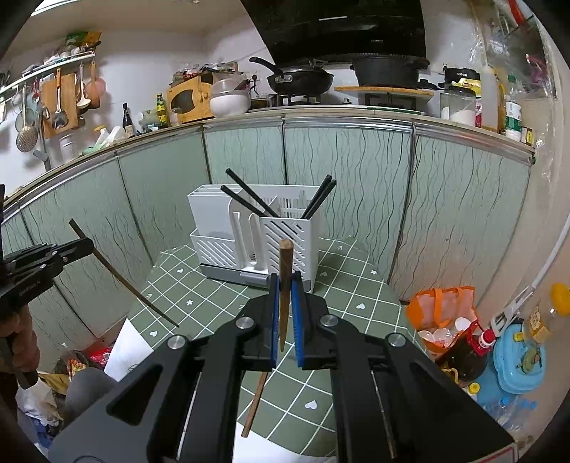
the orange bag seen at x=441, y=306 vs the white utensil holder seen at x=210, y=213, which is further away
The orange bag.

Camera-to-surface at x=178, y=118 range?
Roughly 44.8 in.

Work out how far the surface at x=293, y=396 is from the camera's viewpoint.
Roughly 9.1 in.

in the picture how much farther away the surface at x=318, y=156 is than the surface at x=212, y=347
Roughly 25.9 in.

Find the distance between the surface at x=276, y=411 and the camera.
Roughly 8.3 in.

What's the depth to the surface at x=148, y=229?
Roughly 32.2 in.

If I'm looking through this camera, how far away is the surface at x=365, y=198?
Roughly 27.5 in.

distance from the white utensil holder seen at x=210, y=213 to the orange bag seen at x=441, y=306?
Roughly 27.3 in.

